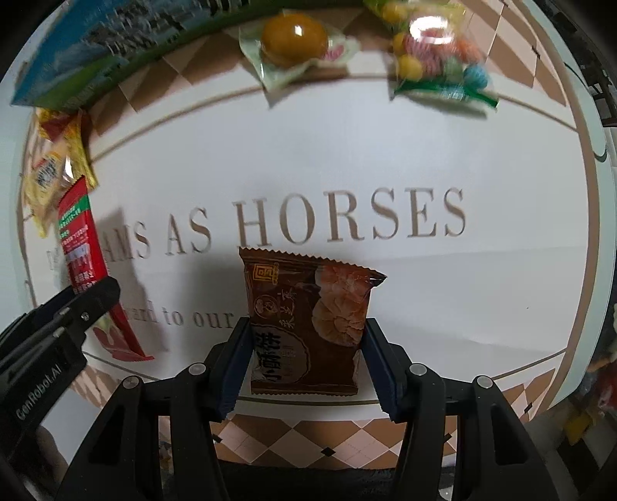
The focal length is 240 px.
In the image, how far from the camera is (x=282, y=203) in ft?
0.449

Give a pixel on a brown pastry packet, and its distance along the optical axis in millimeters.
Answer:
[309, 324], 105 millimeters

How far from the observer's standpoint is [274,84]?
0.122 metres

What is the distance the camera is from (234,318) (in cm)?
15.7

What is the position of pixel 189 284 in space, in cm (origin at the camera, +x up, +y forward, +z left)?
(-1.7, 15.6, 8.4)

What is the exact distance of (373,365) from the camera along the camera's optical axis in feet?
0.303

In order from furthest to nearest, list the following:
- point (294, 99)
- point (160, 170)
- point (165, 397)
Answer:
point (160, 170), point (294, 99), point (165, 397)

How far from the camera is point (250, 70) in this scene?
121 millimetres

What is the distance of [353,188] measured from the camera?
0.425 ft

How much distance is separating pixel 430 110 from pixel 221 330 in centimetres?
20.6

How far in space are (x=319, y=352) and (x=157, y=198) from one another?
153 mm

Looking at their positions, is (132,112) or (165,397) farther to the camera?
(132,112)

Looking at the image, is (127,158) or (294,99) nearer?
(294,99)

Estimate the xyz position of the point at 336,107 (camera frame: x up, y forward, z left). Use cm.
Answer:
(9.1, 12.1, -1.7)

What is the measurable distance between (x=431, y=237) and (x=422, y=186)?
0.031m

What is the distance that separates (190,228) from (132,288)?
0.292 feet

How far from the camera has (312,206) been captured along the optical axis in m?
0.135

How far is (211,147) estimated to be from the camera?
135 millimetres
